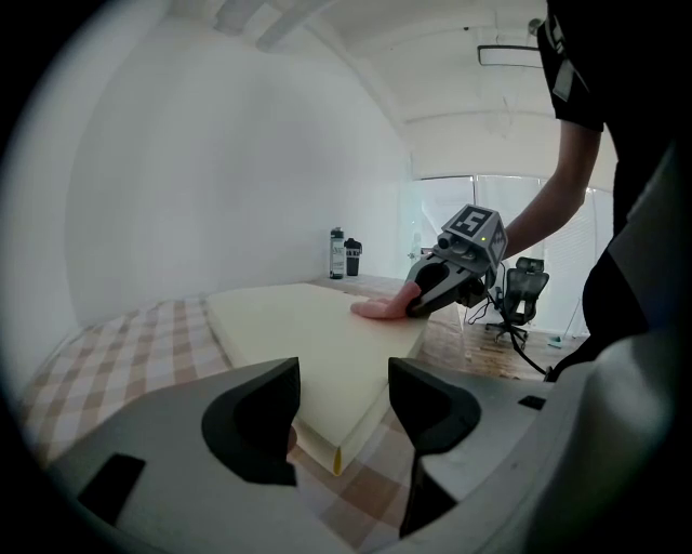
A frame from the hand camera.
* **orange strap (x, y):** Not in frame
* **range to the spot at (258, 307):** 7.2 inches
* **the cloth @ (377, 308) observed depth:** 8.3 inches
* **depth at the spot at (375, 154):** 46.3 inches
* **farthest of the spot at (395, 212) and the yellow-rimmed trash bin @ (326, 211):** Can't see any yellow-rimmed trash bin
